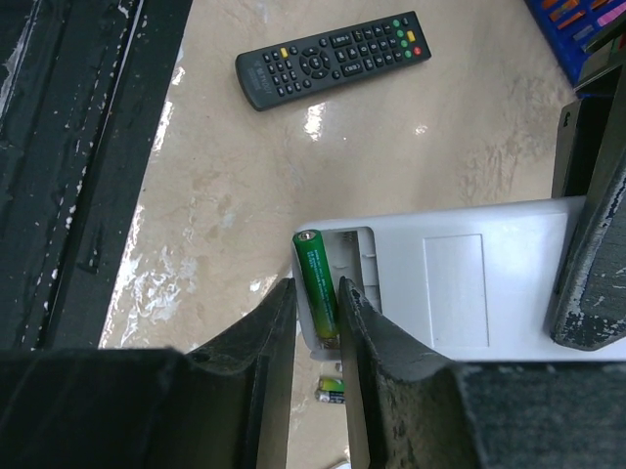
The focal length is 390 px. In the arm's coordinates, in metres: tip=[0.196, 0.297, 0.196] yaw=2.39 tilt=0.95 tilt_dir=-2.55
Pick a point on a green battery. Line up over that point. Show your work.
Green battery: at (307, 241)
Going straight down, the gripper lands at: (317, 286)
Offset right in the picture ≈ -0.008 m
Offset up in the picture ≈ 0.017 m
Picture right, in the arm's axes = (cos(yaw), sin(yaw)) = (cos(2.39), sin(2.39)) = (-0.731, 0.683)
Picture up, in the arm's axes = (-sin(yaw), cos(yaw)) = (-0.683, -0.731)
Move = offset right · picture right + offset up · picture up = -0.008 · (-0.731, 0.683) + 0.017 · (-0.683, -0.731) = (-0.006, -0.018) m
Target = tip + move = (0.196, 0.297) + (-0.006, -0.018) = (0.190, 0.279) m
Distance to move = √((-0.006)² + (-0.018)²) = 0.019 m
Lined up before the move (within 0.02 m)? 0.019 < 0.02, so yes
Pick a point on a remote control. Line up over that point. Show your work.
Remote control: at (279, 73)
Going straight down, the gripper lands at: (317, 286)
Offset right in the picture ≈ 0.015 m, ignoring height (the point only appears left of the landing spot because of the viewpoint)
Offset up in the picture ≈ 0.160 m
Picture right, in the arm's axes = (cos(yaw), sin(yaw)) = (cos(2.39), sin(2.39)) = (-0.731, 0.683)
Picture up, in the arm's axes = (-sin(yaw), cos(yaw)) = (-0.683, -0.731)
Move = offset right · picture right + offset up · picture up = 0.015 · (-0.731, 0.683) + 0.160 · (-0.683, -0.731) = (-0.120, -0.107) m
Target = tip + move = (0.196, 0.297) + (-0.120, -0.107) = (0.076, 0.190) m
Distance to move = √((-0.120)² + (-0.107)²) = 0.161 m
Lined up before the move (within 0.02 m)? 0.161 ≥ 0.02, so no
